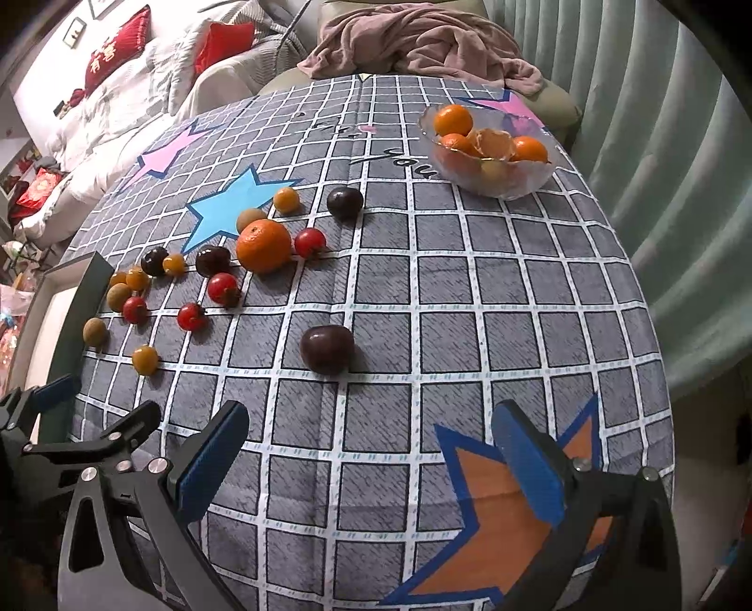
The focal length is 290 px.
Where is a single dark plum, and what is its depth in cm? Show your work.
Position in the image: (326, 349)
Edges: (300, 354), (354, 346)
Span in the image = sqrt((354 - 300)**2 + (354 - 346)**2) = 55 px
Real span ~ 2.9 cm
Depth = focal length * real span / span in the image = 290 * 2.9 / 55 = 15.3 cm
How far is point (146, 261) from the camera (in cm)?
19.2
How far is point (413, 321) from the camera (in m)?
0.169
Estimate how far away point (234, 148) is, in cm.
30.5
